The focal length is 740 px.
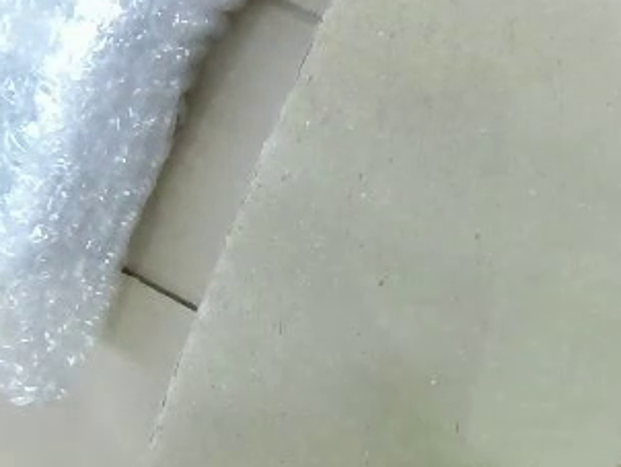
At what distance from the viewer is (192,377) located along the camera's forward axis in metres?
0.130

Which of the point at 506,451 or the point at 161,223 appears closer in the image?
the point at 506,451

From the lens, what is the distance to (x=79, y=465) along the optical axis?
0.248m

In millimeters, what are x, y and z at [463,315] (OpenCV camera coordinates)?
(27, 14, 127)

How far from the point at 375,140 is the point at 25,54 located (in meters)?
0.163

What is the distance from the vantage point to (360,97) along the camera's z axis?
122 mm

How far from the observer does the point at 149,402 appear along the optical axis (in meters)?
0.236

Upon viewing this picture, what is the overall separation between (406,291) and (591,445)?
0.046m

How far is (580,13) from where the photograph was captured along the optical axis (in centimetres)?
11.5

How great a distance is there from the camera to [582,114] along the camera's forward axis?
0.118 meters

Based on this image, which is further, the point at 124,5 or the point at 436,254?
the point at 124,5

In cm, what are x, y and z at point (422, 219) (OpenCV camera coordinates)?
(1.9, -0.3, 12.5)

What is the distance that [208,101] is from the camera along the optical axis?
0.219 metres

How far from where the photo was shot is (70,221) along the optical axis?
237 millimetres

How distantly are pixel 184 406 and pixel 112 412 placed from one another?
0.122 m

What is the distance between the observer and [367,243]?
12.6 cm

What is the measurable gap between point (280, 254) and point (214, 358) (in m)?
0.022

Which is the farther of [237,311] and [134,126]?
[134,126]

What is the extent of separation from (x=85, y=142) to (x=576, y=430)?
6.82 inches

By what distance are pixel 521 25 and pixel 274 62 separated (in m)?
0.106

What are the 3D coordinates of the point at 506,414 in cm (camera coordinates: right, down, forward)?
(3.5, 3.3, 12.9)
